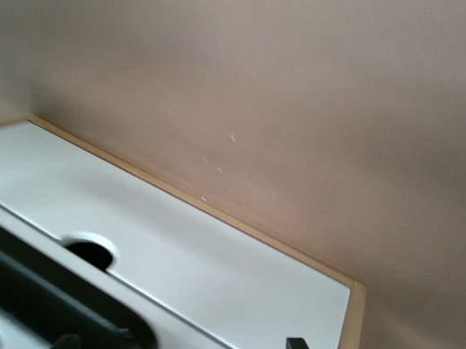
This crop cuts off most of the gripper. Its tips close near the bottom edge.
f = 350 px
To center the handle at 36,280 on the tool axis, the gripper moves 0.072 m to the left and 0.029 m up.
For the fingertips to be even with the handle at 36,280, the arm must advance 0.007 m.
